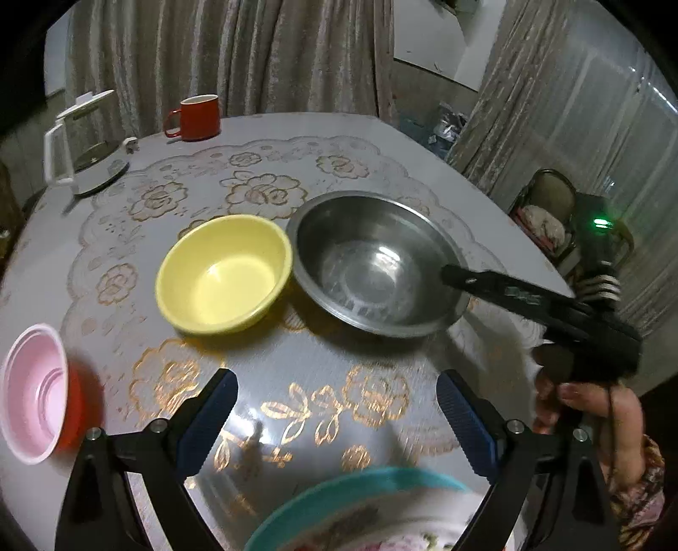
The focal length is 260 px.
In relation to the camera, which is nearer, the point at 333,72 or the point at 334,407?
the point at 334,407

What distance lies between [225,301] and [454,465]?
0.817 ft

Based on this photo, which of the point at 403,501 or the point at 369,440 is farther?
the point at 369,440

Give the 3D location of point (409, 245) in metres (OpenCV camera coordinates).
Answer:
(0.081, -0.057, 0.279)

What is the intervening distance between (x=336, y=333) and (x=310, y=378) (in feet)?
0.16

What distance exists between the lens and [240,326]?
0.558ft

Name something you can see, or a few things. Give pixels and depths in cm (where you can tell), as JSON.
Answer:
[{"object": "round table", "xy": [297, 140], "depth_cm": 45.4}, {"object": "white kettle", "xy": [83, 144]}, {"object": "yellow bowl", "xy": [225, 276], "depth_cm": 23.0}, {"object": "chair", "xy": [551, 204], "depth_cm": 138.1}, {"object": "pink-lined red bowl", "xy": [34, 399]}, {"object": "red mug", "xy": [197, 117], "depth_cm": 36.5}]

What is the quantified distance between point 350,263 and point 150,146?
512 mm

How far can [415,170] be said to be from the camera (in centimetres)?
47.3

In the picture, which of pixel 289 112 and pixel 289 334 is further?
pixel 289 112

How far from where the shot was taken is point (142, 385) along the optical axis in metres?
0.16

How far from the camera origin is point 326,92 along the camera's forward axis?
1304 mm

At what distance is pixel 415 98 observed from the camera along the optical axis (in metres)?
1.80

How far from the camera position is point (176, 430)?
0.221ft

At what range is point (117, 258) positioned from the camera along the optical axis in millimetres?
221

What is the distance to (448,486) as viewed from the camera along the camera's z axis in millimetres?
150

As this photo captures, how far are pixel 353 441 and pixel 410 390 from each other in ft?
0.22

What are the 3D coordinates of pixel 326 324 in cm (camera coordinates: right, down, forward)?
(-0.9, 2.5, 23.2)
